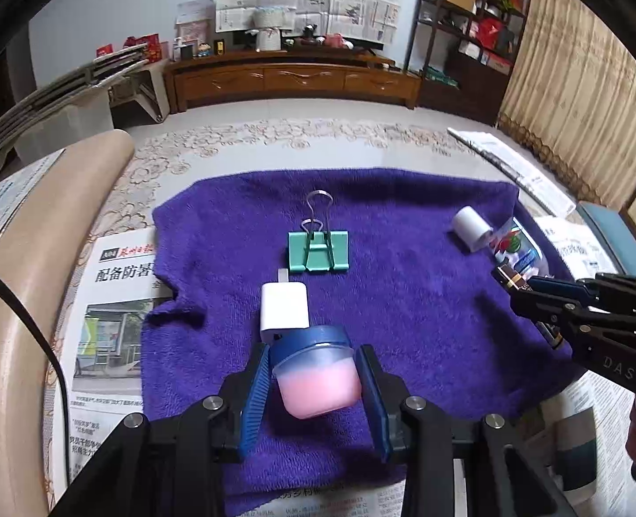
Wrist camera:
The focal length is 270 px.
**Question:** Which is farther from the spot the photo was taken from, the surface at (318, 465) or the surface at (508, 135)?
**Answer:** the surface at (508, 135)

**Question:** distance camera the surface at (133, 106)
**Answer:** 1.375m

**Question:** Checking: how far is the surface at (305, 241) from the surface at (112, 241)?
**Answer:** 0.184m

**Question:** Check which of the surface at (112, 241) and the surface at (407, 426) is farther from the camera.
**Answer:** the surface at (112, 241)

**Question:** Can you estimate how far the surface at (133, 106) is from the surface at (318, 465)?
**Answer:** 2.174m

